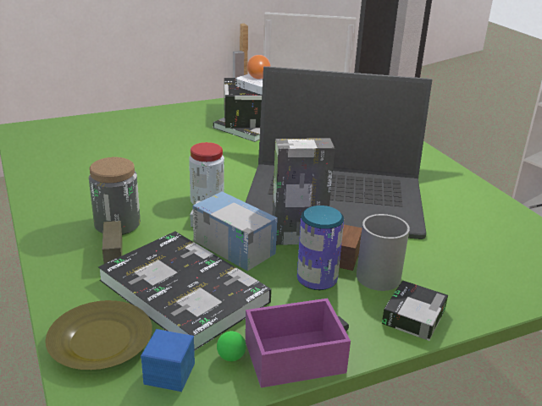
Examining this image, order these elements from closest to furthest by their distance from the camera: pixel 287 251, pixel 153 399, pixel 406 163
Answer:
pixel 153 399, pixel 287 251, pixel 406 163

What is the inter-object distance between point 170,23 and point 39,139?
2213mm

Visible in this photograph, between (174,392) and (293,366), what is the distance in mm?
156

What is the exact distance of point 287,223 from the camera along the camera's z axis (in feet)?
3.605

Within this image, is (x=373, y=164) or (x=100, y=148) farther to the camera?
(x=100, y=148)

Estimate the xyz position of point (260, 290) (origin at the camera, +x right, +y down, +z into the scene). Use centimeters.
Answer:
(-1.6, 13.2, 96.1)

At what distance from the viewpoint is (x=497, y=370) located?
84.72 inches

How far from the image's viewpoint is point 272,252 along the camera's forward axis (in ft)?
3.558

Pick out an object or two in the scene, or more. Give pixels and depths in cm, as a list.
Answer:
- bin (292, 333): 91.0 cm
- block (350, 247): 103.9 cm

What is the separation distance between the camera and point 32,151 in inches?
55.66

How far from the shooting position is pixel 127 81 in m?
3.487

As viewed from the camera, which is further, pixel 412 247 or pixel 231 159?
pixel 231 159

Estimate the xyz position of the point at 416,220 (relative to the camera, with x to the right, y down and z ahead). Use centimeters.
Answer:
(27.1, 3.2, 118.8)

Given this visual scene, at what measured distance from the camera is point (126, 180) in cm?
108.6

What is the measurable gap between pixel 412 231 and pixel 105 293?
1.789 ft

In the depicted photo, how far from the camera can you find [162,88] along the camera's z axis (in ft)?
11.972

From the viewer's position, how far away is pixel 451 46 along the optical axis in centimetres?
531.8

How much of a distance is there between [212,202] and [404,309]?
0.373 m
